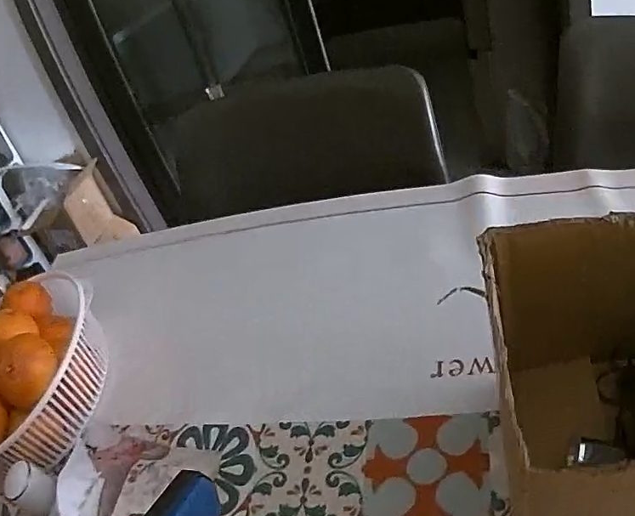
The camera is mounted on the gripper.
Query: I want the one farther from the camera, point [514, 45] or point [631, 298].
Result: point [514, 45]
Query: For this image, determine the depth of point [255, 348]. Say it as you would aloud.
Result: forty-nine centimetres
Query: distance from point [514, 45] to point [190, 31]? Say it as you would aloud.
Result: ninety-eight centimetres
Query: how far is it point [363, 96] to point [631, 298]
Say it as you would aloud.
Result: forty-two centimetres
Query: How far does point [53, 97] lie from the point of view of this shot? Say it as you would aloud.
Result: one hundred fifty-four centimetres
Query: Does point [190, 31] or point [363, 96] sit farther from the camera?
Result: point [190, 31]
Query: Camera distance of point [625, 515]? Say it as you would aloud.
Result: twenty-one centimetres
